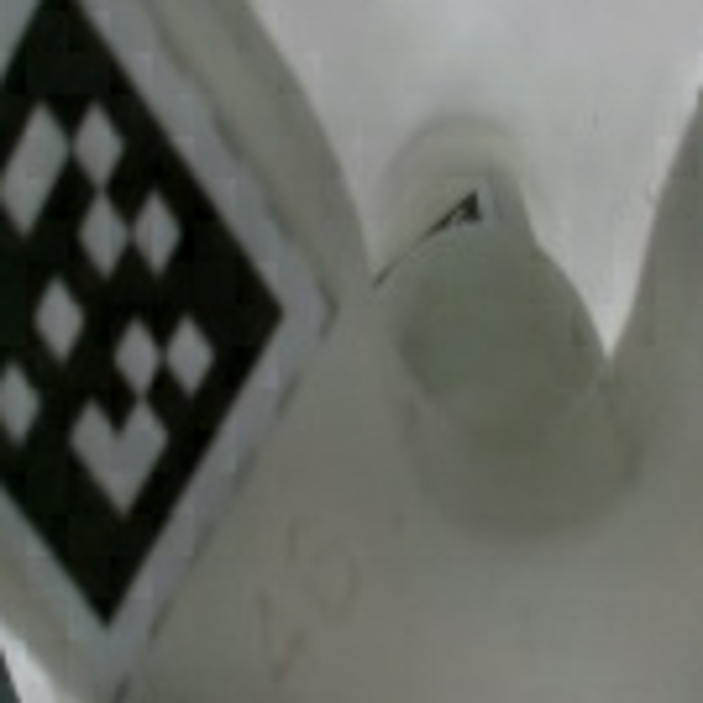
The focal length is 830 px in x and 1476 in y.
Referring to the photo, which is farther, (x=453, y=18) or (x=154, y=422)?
(x=453, y=18)

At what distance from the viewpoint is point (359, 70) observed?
0.546 feet

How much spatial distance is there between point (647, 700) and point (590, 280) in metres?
0.110

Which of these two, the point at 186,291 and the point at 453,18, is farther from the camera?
the point at 453,18

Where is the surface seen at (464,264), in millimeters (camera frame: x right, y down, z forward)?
(15, -7, 110)

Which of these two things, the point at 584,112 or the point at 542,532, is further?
the point at 584,112

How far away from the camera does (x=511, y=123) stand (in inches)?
6.50

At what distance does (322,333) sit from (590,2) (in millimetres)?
118

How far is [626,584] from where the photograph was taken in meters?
0.064

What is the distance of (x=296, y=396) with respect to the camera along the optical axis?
0.200ft

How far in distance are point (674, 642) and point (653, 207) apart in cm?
11.2

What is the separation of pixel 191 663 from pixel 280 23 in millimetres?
112

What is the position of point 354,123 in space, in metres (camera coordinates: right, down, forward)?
(0.001, -0.026, 0.168)

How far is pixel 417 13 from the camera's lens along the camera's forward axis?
6.43 inches

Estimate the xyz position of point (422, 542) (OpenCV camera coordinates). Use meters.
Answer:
(0.005, 0.008, 0.064)

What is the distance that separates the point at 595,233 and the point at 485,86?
0.029 metres

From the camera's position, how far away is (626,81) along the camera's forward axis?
6.37 inches

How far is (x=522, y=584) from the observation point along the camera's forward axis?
6.4cm

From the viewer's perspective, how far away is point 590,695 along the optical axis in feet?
0.216

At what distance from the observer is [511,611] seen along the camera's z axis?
0.065 m

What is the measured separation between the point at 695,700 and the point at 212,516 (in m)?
0.039
